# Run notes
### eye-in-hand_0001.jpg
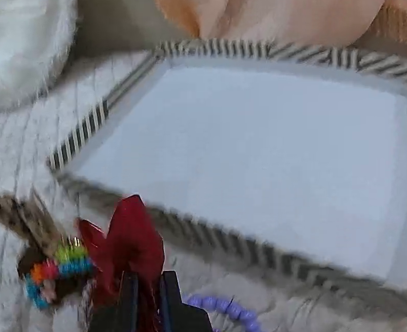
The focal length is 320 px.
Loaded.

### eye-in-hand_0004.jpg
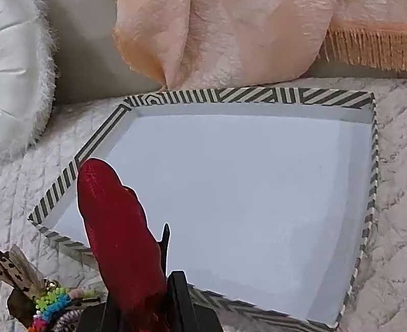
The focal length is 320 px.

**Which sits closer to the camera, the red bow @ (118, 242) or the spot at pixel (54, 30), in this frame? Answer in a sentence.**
Of the spot at pixel (54, 30) and the red bow @ (118, 242), the one nearer the lens is the red bow @ (118, 242).

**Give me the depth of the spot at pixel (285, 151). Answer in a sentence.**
The photo places the spot at pixel (285, 151) at a depth of 30.9 centimeters.

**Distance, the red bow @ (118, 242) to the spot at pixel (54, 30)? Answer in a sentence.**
The vector from the red bow @ (118, 242) to the spot at pixel (54, 30) has a length of 59.8 centimeters.

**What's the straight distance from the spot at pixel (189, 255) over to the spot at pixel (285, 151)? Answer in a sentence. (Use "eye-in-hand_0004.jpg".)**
The spot at pixel (189, 255) and the spot at pixel (285, 151) are 13.9 centimeters apart.

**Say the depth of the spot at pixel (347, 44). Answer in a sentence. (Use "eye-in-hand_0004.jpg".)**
Measured from the camera, the spot at pixel (347, 44) is 32.8 centimeters away.

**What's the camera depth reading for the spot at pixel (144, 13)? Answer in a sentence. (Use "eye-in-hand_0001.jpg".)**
The z-distance from the camera to the spot at pixel (144, 13) is 50.4 centimeters.

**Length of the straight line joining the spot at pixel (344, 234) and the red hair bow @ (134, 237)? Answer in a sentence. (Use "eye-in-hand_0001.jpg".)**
The red hair bow @ (134, 237) lies at a distance from the spot at pixel (344, 234) of about 14.4 centimeters.

